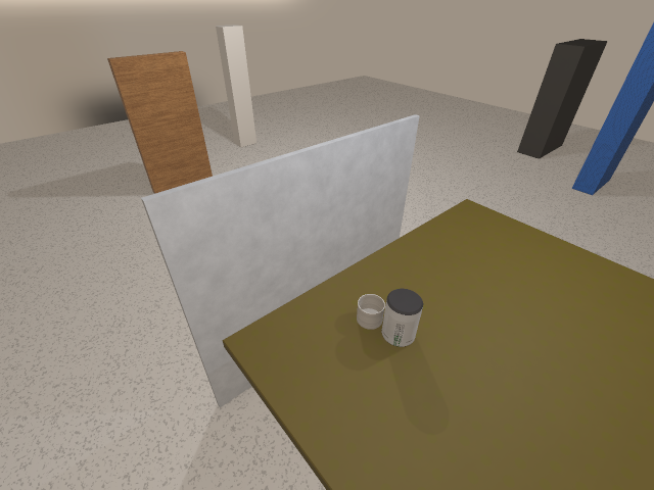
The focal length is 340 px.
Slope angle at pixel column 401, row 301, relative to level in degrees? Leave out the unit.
0
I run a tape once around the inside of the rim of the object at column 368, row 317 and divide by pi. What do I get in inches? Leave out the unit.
2.3
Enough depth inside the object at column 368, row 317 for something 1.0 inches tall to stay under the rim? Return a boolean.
true
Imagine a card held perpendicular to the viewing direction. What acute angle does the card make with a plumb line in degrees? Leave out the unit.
37
